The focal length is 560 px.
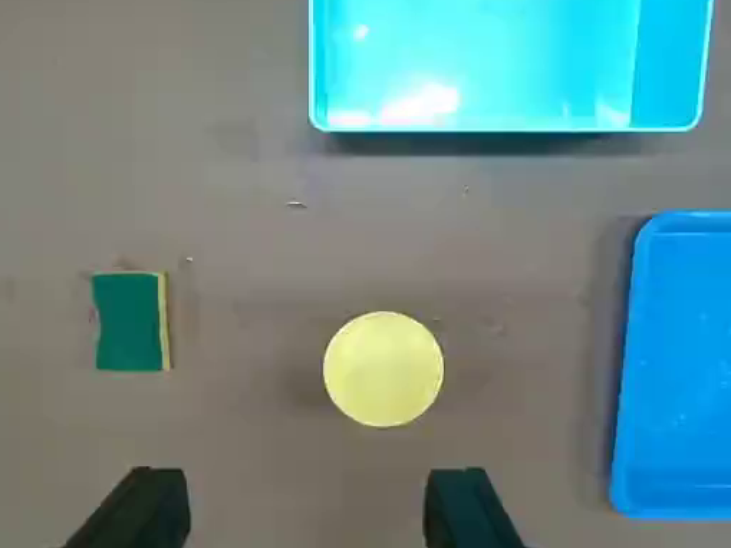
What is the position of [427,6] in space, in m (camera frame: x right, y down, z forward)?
(0.058, -0.252, 0.538)

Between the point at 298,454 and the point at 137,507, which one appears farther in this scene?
the point at 298,454

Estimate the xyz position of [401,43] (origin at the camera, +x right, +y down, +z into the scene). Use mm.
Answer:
(34, -219, 543)

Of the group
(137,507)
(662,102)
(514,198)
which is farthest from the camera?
(514,198)

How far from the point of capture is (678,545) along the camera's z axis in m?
0.63

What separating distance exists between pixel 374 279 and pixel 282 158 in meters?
0.15

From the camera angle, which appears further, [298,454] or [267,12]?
[298,454]

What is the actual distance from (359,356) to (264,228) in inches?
6.35

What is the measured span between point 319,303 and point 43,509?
400 mm

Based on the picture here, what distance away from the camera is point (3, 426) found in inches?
23.18

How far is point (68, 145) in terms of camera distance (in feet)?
1.80

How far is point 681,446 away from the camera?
0.61 metres

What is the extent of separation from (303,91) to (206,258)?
0.19m

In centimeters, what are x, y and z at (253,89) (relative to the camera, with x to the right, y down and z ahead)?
(-10.9, -17.9, 54.7)

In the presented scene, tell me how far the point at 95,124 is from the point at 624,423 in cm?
62.5

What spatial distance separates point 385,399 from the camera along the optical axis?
55.1cm

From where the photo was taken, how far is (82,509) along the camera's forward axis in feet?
1.98

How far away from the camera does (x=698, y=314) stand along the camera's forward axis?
59.0 centimetres

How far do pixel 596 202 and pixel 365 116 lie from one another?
0.25m

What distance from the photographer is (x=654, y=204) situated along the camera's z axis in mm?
573

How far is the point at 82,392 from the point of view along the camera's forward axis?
58.6cm

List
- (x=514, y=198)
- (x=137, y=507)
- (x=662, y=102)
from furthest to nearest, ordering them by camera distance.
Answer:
(x=514, y=198)
(x=662, y=102)
(x=137, y=507)
